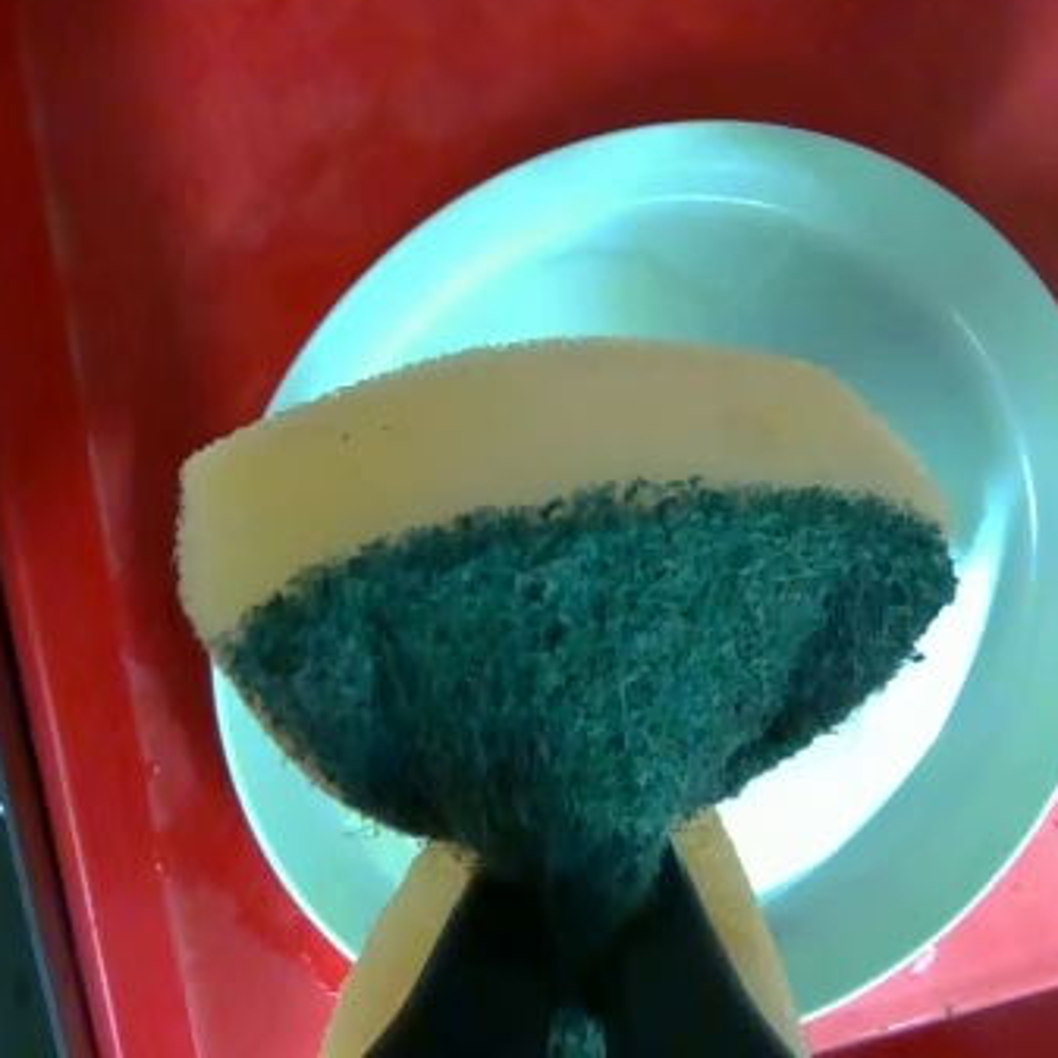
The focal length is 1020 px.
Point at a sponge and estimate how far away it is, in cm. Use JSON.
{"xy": [563, 560], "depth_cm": 6.3}
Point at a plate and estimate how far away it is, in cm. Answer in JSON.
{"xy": [717, 230], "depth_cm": 19.9}
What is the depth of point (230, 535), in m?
0.068
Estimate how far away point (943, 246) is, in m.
0.203
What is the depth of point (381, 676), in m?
0.066
